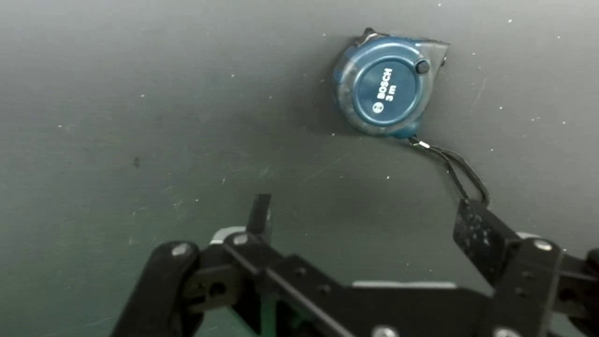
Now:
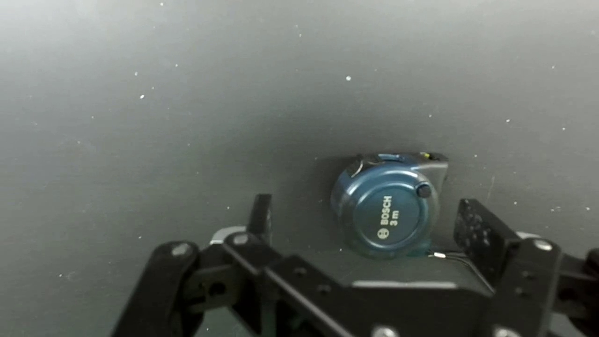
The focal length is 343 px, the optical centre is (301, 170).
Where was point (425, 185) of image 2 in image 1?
[424, 61]
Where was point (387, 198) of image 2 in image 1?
[387, 71]
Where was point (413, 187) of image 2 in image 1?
[413, 63]
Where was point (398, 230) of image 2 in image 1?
[392, 106]
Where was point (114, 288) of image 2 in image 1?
[114, 146]
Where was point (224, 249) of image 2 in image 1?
on the gripper
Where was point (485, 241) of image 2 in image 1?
on the gripper
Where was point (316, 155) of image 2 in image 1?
[324, 32]
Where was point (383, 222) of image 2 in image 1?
[379, 95]
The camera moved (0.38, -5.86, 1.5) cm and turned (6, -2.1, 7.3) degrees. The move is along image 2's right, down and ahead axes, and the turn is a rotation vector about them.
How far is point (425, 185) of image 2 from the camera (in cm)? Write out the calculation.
Match in image 1: (424, 61)
Lens distortion: small
With the camera's turn undone = (424, 61) rotated by (-6, 2.1, -7.3) degrees = (422, 83)
Parallax in y = 83 - 185 = -102 px
Pixels from centre = 83 - 170 = -87 px
Depth = (focal length * move down - pixels from centre * move ahead) / parallax = (343 * (-5.86) - (-87) * 1.5) / (-102) = (-2009.98 - (-130.5)) / (-102) = -1879.48 / (-102) = 18.4 cm
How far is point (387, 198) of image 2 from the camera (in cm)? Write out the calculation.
Match in image 1: (387, 71)
Lens distortion: small
With the camera's turn undone = (387, 71) rotated by (-6, 2.1, -7.3) degrees = (387, 97)
Parallax in y = 97 - 198 = -101 px
Pixels from centre = 97 - 170 = -73 px
Depth = (focal length * move down - pixels from centre * move ahead) / parallax = (343 * (-5.86) - (-73) * 1.5) / (-101) = (-2009.98 - (-109.5)) / (-101) = -1900.48 / (-101) = 18.8 cm
